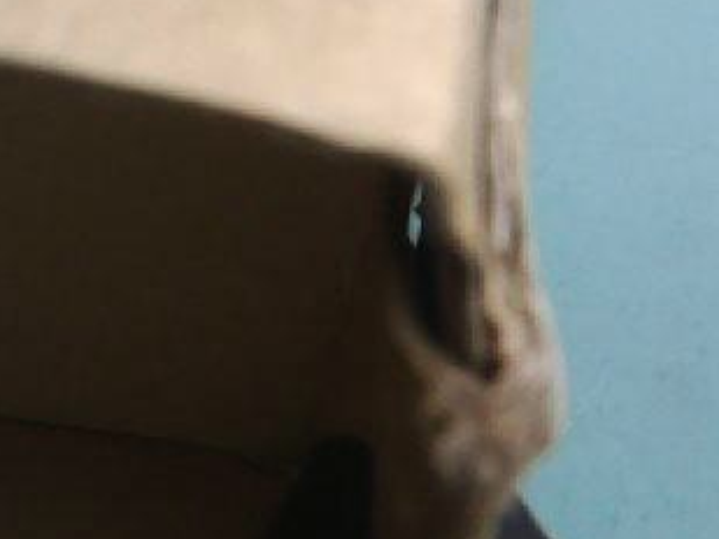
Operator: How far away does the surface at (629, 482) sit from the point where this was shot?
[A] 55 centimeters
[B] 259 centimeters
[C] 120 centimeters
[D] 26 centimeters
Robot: [D]
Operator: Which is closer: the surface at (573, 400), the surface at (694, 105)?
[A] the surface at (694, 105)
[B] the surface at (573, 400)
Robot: [B]
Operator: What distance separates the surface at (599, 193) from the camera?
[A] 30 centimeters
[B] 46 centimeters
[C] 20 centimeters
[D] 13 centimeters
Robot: [A]
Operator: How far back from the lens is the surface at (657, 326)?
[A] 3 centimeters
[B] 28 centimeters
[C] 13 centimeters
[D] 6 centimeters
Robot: [B]
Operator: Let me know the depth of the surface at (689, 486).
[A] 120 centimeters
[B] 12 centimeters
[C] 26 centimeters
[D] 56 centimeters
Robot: [C]
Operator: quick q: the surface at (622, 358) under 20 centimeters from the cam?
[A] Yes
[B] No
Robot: [B]
